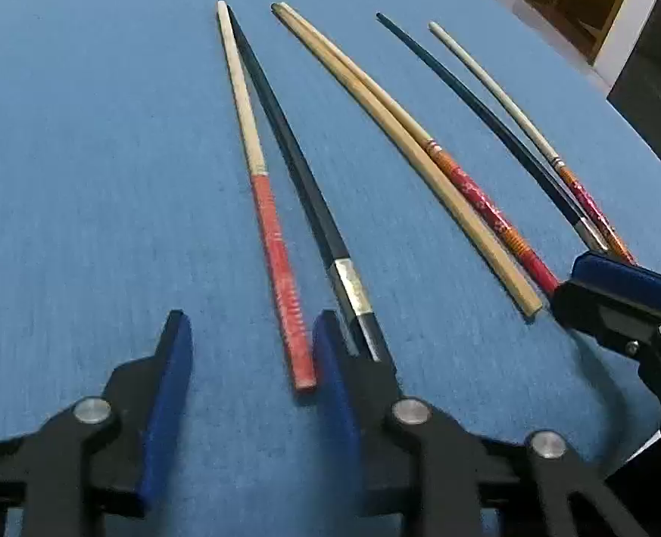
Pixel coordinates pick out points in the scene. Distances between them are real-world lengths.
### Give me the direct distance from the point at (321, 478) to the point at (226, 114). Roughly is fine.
6 in

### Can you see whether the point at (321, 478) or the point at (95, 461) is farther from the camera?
the point at (321, 478)

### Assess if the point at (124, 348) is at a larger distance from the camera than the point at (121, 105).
no

